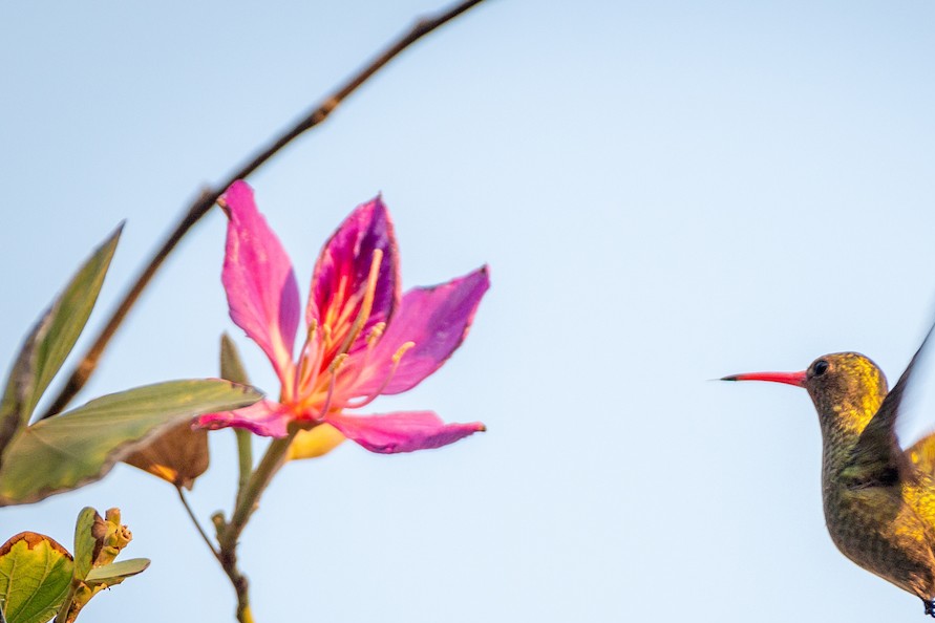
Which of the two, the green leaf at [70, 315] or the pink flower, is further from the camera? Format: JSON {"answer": "pink flower"}
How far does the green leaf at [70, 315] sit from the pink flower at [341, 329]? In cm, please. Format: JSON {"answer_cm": 9.5}
